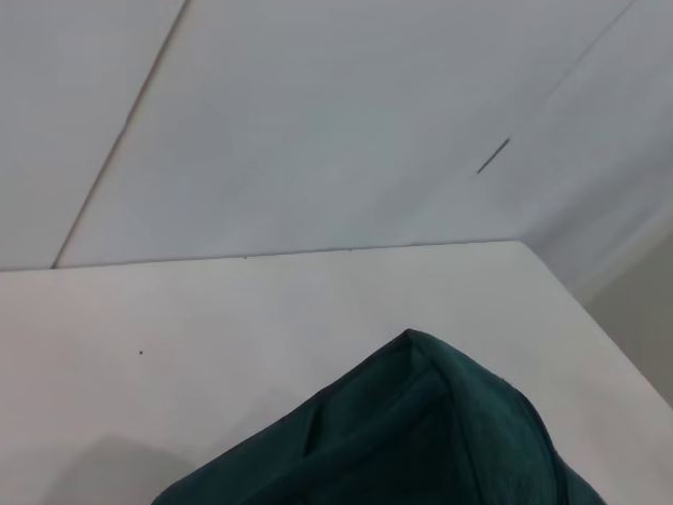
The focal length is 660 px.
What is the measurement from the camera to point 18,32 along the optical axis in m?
0.266

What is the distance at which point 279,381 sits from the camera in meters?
0.444

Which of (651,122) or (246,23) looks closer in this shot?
(246,23)

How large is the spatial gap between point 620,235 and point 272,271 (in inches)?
34.08

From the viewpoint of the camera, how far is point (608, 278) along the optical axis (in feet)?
4.796

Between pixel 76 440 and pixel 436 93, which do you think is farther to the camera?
pixel 436 93

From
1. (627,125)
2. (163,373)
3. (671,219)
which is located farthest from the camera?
(671,219)

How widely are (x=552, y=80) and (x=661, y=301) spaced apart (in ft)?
3.542

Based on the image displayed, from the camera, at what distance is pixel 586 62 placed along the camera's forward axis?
556 millimetres

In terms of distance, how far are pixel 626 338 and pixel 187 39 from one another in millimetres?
1426

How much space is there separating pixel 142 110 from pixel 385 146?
20.7 centimetres

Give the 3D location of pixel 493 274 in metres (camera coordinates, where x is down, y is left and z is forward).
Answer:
(0.026, -0.182, 0.768)

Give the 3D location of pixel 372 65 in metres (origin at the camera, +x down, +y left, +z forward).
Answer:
(-0.115, -0.022, 0.405)

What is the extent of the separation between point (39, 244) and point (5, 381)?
8.2cm

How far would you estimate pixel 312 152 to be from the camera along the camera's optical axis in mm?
445

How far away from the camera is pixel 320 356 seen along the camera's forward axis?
19.18 inches

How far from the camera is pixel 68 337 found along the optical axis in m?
0.370

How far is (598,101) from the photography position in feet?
2.097

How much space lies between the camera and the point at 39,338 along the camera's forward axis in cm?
35.9

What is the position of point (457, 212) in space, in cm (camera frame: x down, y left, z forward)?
(-4.2, -12.5, 67.8)

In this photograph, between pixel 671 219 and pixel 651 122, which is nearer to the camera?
pixel 651 122

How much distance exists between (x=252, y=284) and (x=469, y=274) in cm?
31.5

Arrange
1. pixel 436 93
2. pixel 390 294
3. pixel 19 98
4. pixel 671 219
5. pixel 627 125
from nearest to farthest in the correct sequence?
1. pixel 19 98
2. pixel 436 93
3. pixel 390 294
4. pixel 627 125
5. pixel 671 219
